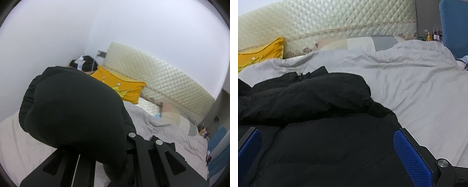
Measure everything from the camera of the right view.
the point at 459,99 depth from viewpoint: 448mm
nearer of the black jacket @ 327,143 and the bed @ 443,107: The black jacket
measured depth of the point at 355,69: 735mm
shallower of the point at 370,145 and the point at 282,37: The point at 370,145
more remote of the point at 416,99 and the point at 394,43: The point at 394,43
